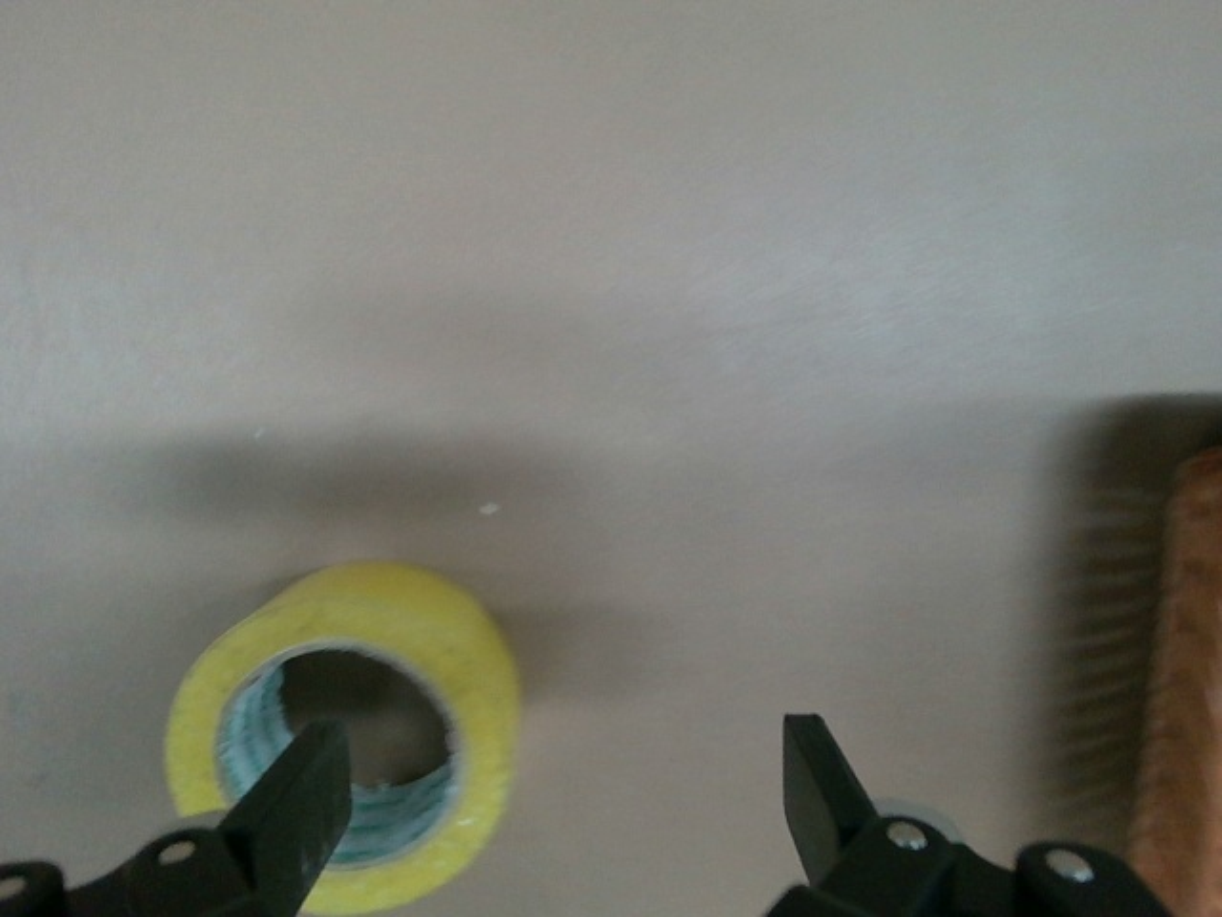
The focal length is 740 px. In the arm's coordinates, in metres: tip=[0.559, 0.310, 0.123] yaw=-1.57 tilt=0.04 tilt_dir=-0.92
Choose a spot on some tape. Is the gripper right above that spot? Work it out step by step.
Tape: at (413, 835)
Where the gripper would land: (574, 588)
Gap right in the image ≈ -0.056 m
Gap up in the image ≈ -0.076 m
Image right, in the arm's axes = (cos(yaw), sin(yaw)) = (cos(-1.57), sin(-1.57)) = (0.001, -1.000)
Image up, in the arm's axes = (-sin(yaw), cos(yaw)) = (1.000, 0.001)
Move = gap right · image right + gap up · image up = -0.056 · (0.001, -1.000) + (-0.076) · (1.000, 0.001) = (-0.076, 0.056) m
New position = tip + move = (0.559, 0.310) + (-0.076, 0.056) = (0.483, 0.366) m
Length of the move = √((-0.076)² + 0.056²) = 0.094 m
Lined up (within 0.02 m)? 0.094 ≥ 0.02, so no
